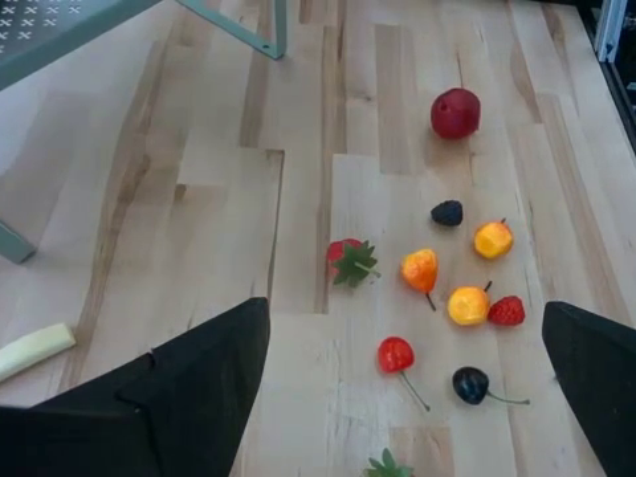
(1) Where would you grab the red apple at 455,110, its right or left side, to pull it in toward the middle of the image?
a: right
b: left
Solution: b
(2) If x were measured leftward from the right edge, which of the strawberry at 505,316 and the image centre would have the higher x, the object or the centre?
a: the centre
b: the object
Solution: a
